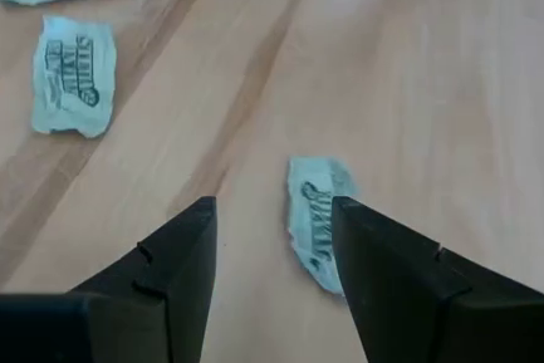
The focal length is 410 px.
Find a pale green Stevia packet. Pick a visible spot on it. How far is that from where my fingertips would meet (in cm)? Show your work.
Where the fingertips would meet: pixel (272, 211), depth ≈ 10.9 cm
Pale green Stevia packet: pixel (76, 52), depth ≈ 16.2 cm
Ahead = object depth - fingertip depth = 16.2 - 10.9 = 5.3 cm
Right of the fingertips ≈ -7.4 cm
Down from the fingertips ≈ -5.5 cm
Total distance = √(ahead² + right² + down²) = √(5.3² + (-7.4)² + (-5.5)²) = 10.6 cm
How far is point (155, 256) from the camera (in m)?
0.070
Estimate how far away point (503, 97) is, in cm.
21.5
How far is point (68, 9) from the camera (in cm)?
17.8
